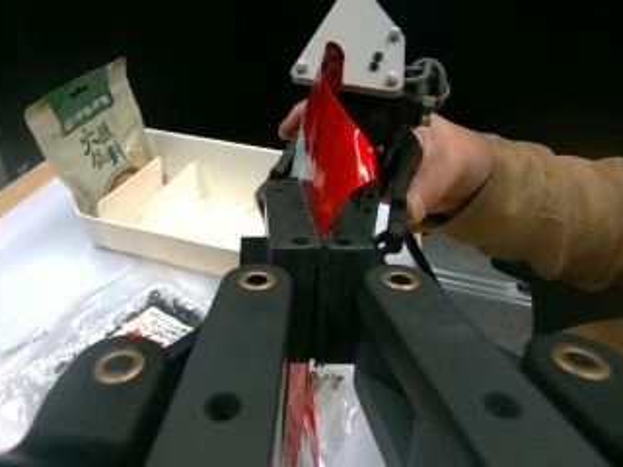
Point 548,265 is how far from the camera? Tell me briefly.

15.0 inches.

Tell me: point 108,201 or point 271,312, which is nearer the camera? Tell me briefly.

The nearer one is point 271,312.

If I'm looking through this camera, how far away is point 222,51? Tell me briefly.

I'd estimate 32.0 inches.

